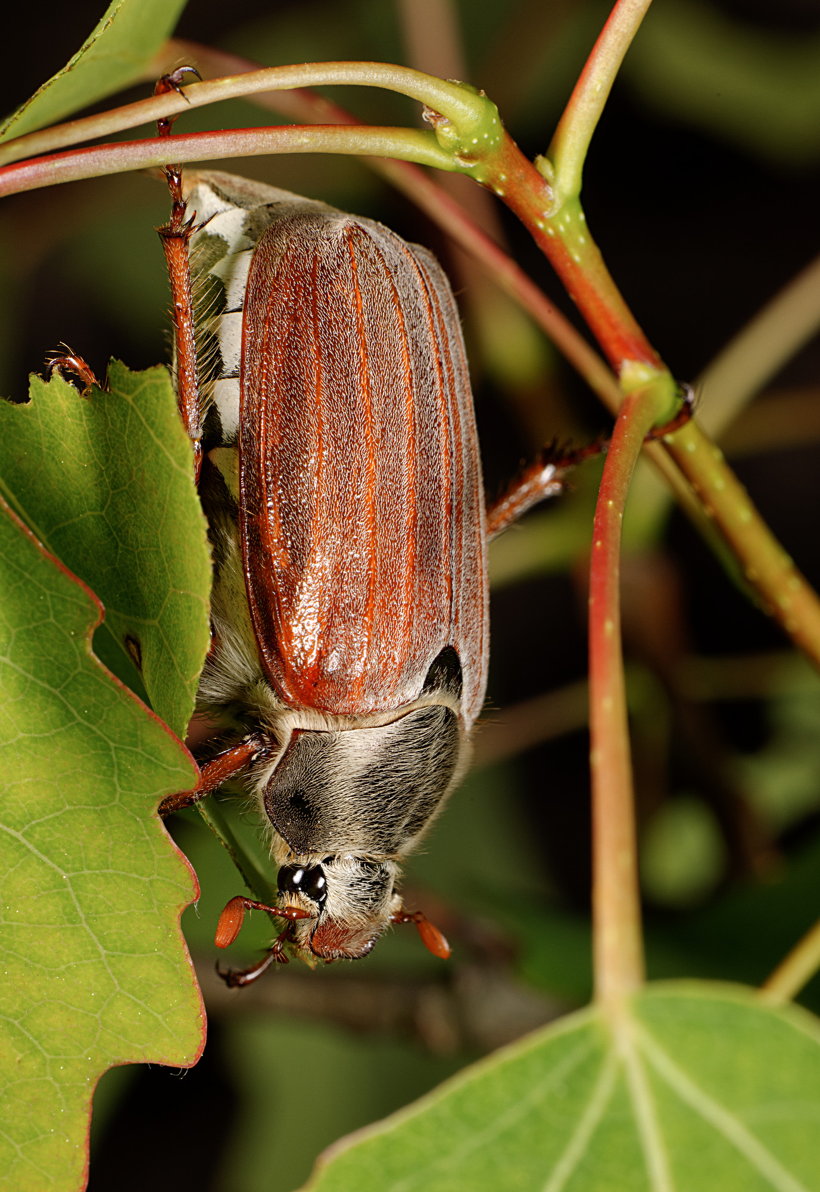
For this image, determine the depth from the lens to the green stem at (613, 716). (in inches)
1.8 in
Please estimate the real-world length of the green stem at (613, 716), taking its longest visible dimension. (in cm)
2.0 cm
